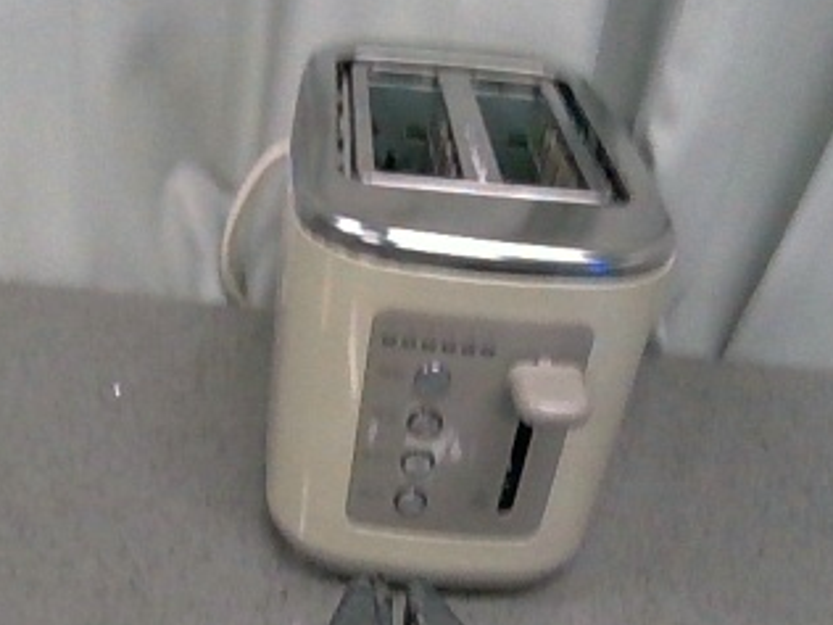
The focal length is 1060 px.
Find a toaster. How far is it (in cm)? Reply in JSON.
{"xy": [475, 246], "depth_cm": 38.3}
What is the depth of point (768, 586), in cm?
50.3
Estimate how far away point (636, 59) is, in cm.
58.3
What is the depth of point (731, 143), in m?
0.577
